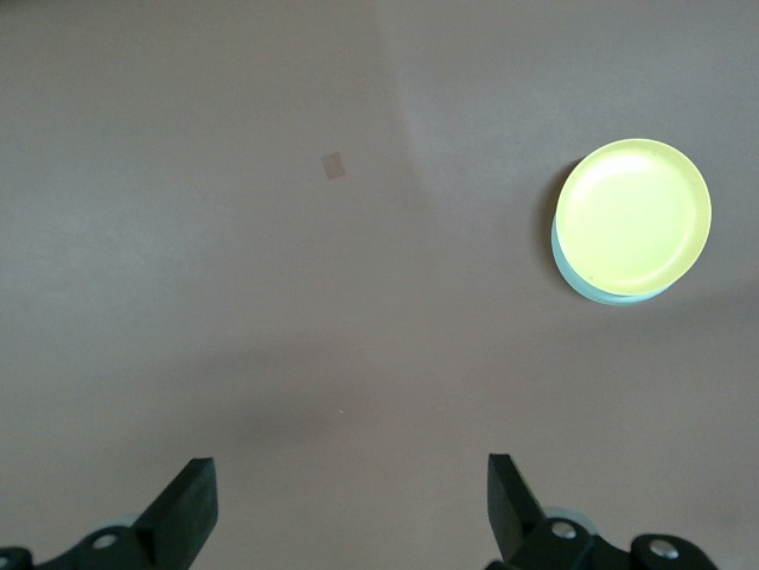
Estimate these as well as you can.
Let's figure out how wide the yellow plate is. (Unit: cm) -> 18.8 centimetres
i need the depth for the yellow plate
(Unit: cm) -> 55.9 centimetres
